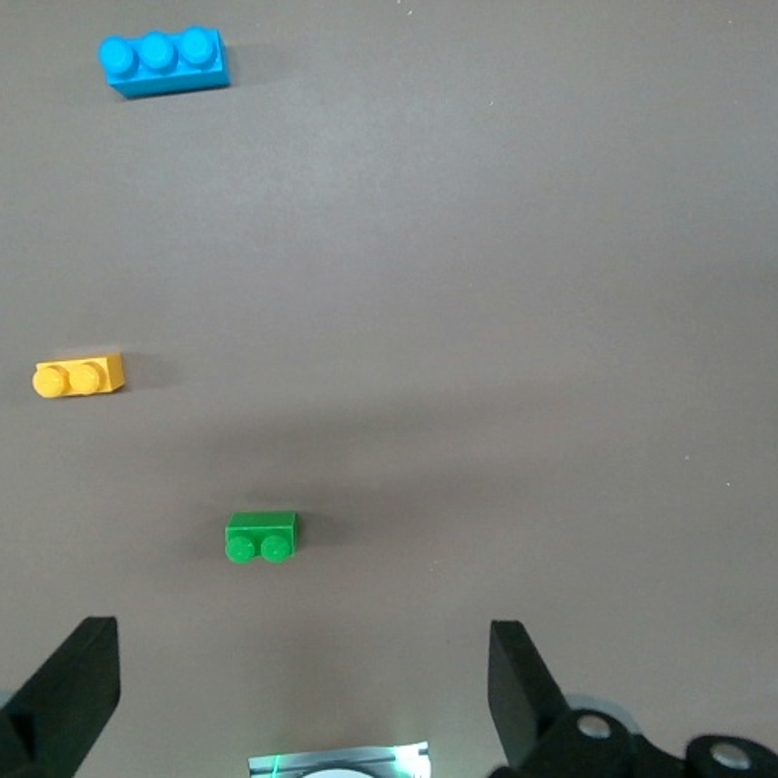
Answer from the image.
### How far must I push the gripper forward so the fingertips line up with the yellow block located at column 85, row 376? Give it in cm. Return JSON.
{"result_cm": 37.4}

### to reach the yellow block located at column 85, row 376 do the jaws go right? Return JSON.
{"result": false}

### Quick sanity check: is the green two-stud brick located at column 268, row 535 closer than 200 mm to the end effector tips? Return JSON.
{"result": false}

